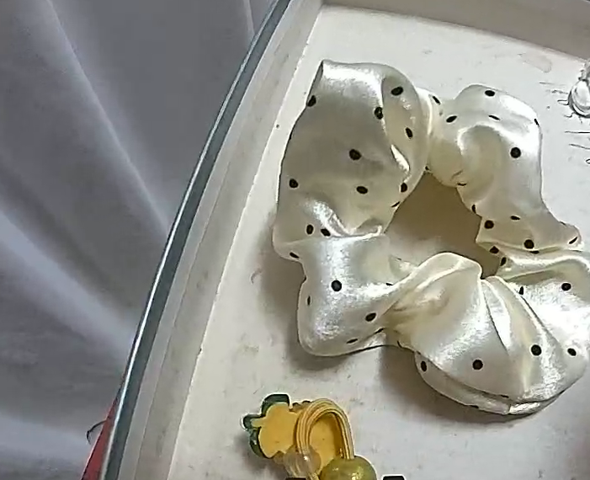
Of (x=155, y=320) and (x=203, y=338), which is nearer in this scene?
(x=155, y=320)

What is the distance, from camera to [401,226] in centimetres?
13.9

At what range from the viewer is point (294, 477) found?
115mm

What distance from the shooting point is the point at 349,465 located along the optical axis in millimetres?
113

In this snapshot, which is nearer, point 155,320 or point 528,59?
point 155,320

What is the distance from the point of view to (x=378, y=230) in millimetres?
125

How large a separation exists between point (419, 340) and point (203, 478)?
0.219 feet

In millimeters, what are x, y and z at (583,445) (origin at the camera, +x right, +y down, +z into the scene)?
(78, 53, 117)

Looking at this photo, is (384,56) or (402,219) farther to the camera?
(384,56)

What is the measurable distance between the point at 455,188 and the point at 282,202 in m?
0.04

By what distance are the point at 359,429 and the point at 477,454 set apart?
32 mm

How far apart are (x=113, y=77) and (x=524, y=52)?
1.007 feet

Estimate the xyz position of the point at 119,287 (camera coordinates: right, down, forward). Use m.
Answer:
(-0.206, 0.049, 0.588)

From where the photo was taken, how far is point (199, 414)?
0.434 feet

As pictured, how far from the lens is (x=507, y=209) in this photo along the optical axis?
11.7cm

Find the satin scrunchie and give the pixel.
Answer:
(443,248)

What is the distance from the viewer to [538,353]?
11.3cm

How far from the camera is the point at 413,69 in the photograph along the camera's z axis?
18.3cm
